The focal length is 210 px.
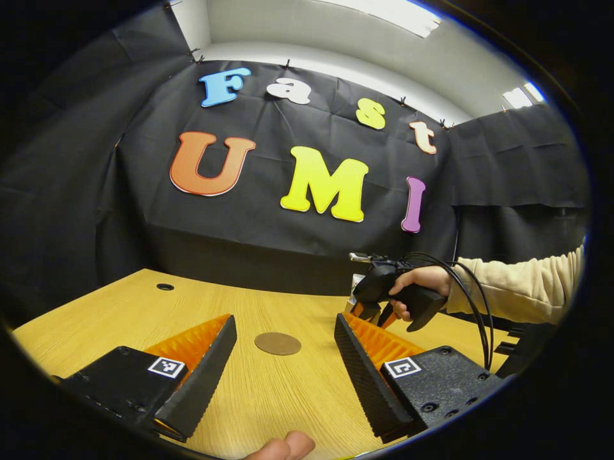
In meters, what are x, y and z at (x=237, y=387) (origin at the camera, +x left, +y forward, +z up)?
(0.083, 0.176, -0.230)

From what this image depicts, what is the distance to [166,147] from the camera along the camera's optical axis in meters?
0.535

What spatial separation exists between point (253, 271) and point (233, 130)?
0.597m

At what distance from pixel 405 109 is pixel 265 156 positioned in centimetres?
101.0

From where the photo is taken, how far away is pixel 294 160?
73.1 centimetres

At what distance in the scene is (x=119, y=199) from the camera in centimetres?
45.3

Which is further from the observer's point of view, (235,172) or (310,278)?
(310,278)

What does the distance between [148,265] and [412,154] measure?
1293 mm

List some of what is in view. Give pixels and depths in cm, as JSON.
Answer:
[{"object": "counter", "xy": [138, 307], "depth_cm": 27.8}]

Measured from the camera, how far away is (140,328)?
219mm

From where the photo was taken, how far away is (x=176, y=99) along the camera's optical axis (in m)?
0.535

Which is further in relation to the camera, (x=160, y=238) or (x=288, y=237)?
(x=288, y=237)

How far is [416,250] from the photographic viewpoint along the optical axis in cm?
85.8

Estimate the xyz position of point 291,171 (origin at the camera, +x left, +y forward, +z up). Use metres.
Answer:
(0.054, 0.723, 0.244)

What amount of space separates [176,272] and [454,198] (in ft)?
4.465

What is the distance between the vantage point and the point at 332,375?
9.64 inches

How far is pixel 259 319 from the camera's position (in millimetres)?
418

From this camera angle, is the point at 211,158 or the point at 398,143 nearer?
the point at 211,158
